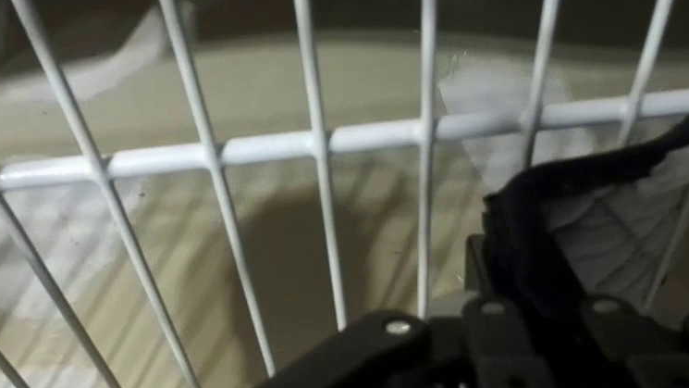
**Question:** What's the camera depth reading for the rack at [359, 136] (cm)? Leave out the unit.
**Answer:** 15.6

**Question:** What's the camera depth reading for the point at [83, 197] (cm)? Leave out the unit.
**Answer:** 54.4

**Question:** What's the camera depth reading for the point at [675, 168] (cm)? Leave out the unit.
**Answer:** 15.9

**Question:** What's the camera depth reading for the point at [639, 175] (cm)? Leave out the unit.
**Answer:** 15.9

